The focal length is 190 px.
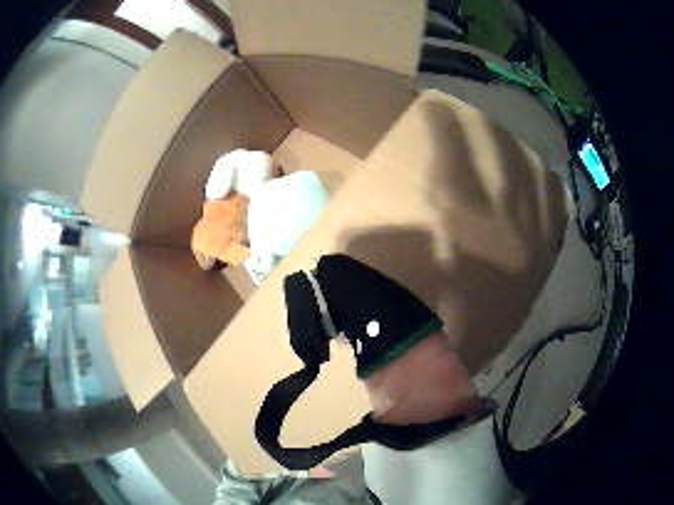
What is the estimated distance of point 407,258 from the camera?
8.6 centimetres

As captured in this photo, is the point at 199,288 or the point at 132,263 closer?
the point at 132,263

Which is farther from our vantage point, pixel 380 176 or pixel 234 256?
pixel 234 256

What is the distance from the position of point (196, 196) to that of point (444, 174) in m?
0.279

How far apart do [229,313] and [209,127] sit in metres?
0.243

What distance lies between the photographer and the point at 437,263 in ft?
0.269

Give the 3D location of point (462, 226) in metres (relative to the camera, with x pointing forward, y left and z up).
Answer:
(0.082, -0.058, 0.012)

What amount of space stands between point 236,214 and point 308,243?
0.162 m

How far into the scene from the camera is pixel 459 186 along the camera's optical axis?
8.5 cm

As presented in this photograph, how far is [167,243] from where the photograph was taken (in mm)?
212

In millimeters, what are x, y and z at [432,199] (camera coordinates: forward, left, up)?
(88, -46, 25)

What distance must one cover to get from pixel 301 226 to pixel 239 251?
0.278 feet

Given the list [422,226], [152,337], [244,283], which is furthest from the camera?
[244,283]

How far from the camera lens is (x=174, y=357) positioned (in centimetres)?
12.0

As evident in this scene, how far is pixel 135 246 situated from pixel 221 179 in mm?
150

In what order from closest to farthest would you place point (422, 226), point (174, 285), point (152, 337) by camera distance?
point (422, 226) < point (152, 337) < point (174, 285)

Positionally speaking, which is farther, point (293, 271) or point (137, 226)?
point (137, 226)

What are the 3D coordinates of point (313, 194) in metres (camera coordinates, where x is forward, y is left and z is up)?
(0.201, 0.024, 0.063)

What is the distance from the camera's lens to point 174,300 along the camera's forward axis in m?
0.168

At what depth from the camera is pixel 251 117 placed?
20.8 centimetres

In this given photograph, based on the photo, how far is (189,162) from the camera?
179 mm

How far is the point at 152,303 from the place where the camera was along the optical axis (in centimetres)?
14.2

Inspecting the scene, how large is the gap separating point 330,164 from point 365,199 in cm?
19.1
